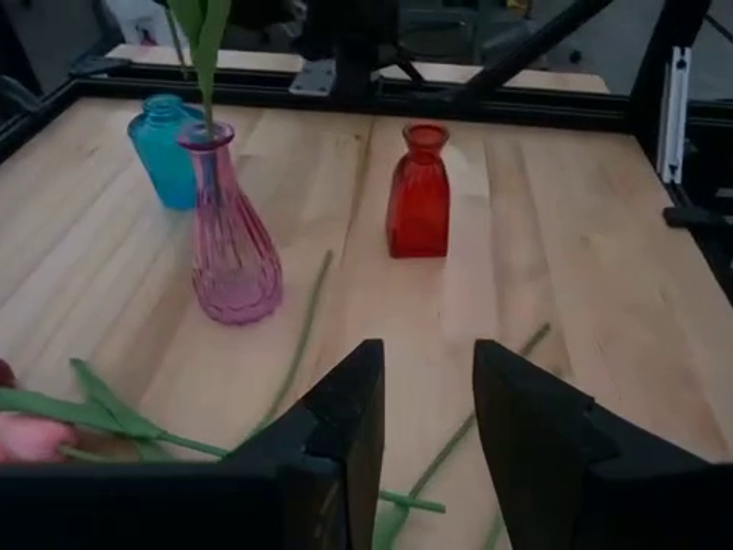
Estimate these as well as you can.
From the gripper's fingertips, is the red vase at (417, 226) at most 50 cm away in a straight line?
yes

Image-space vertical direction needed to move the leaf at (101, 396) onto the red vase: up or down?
up

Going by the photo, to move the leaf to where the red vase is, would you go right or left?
right

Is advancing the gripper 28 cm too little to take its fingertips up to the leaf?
no

